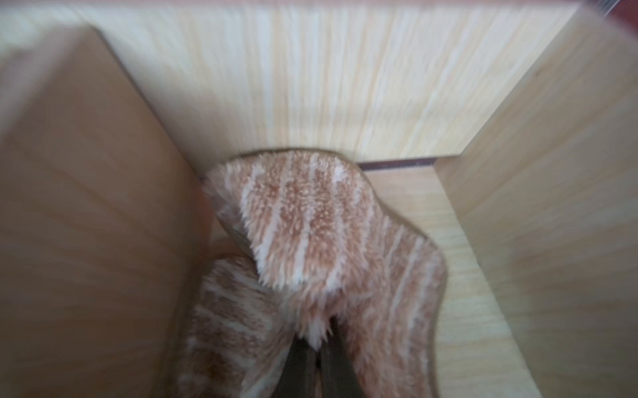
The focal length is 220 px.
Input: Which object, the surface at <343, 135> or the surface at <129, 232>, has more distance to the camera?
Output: The surface at <343, 135>.
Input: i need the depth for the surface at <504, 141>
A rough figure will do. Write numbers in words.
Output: Thirteen centimetres.
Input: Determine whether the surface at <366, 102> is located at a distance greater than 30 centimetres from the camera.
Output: No.
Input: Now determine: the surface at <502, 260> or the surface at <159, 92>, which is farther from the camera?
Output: The surface at <502, 260>.
